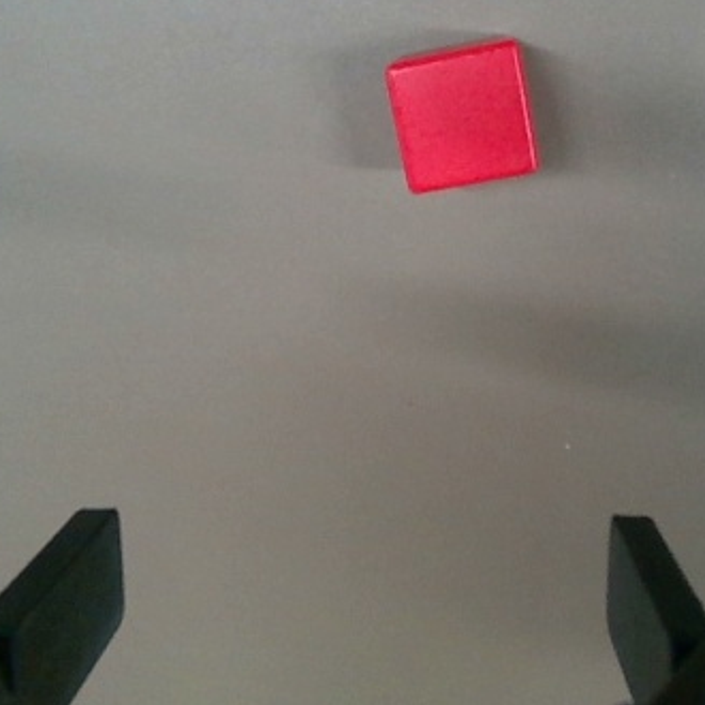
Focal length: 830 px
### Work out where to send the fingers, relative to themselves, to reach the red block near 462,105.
right by 2.6 cm / up by 10.3 cm / forward by 14.4 cm

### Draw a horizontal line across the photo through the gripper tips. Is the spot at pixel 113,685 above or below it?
below

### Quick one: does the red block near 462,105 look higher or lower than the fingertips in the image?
higher

